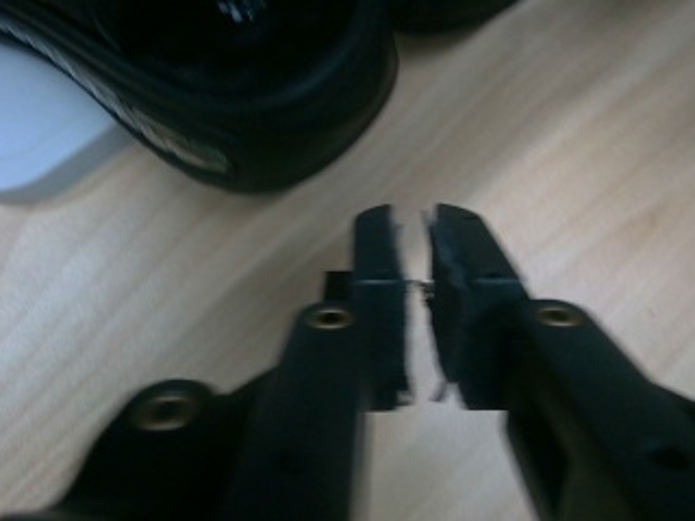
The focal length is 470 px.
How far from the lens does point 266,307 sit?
0.469 ft

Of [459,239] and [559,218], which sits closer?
[459,239]

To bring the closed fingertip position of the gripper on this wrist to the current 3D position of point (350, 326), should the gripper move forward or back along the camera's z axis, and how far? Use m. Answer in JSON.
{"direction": "back", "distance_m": 0.030}

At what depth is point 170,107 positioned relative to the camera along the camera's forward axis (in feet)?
0.356

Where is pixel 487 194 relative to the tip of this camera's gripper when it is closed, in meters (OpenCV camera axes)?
(0.034, -0.017, 0.047)

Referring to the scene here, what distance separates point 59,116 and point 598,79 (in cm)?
17.9

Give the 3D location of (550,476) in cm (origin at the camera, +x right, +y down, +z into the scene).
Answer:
(2.9, 3.1, 6.6)

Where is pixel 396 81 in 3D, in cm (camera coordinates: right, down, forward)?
(1.7, -6.1, 16.0)

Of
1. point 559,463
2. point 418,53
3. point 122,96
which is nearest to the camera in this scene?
point 559,463

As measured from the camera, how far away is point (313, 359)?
6.9 cm

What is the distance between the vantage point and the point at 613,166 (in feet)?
0.519

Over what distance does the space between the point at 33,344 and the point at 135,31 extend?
0.089 metres

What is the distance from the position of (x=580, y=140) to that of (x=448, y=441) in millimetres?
112

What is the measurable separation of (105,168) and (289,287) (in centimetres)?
6.7

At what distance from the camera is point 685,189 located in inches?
6.23

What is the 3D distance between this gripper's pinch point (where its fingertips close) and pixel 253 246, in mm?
57

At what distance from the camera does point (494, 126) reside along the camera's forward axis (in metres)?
0.159

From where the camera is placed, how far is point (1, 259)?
0.464 ft

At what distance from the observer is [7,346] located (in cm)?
13.7

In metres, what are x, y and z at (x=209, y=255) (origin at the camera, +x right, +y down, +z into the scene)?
(-0.041, -0.002, 0.145)

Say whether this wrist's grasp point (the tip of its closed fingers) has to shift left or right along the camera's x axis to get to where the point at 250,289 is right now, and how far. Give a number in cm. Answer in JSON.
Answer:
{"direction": "left", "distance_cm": 4.1}

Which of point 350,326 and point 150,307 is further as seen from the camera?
point 150,307

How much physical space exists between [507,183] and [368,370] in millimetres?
104

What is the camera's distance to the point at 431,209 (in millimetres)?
152

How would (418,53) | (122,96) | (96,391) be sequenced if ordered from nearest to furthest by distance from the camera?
(122,96)
(96,391)
(418,53)

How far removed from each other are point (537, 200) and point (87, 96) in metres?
0.144

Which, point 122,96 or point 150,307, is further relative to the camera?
point 150,307
